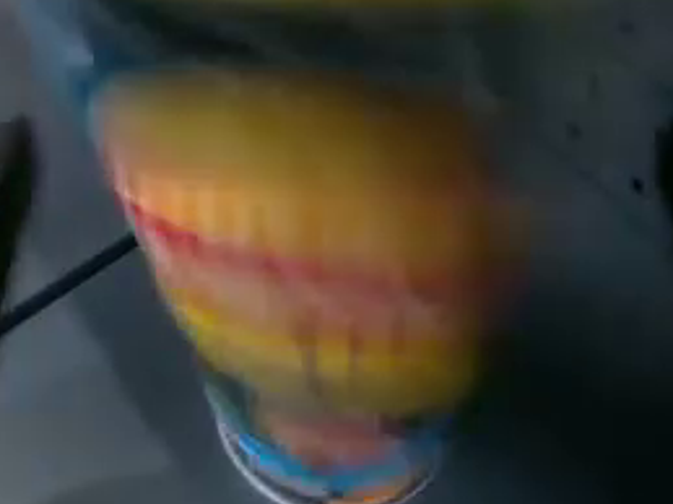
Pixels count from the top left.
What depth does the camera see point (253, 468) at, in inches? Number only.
8.3

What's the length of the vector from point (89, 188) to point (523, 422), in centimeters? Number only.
14.5

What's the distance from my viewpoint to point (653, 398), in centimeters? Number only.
23.7

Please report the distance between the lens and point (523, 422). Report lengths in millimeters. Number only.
234

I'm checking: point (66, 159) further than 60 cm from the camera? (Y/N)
N.

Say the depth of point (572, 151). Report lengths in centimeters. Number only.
26.5

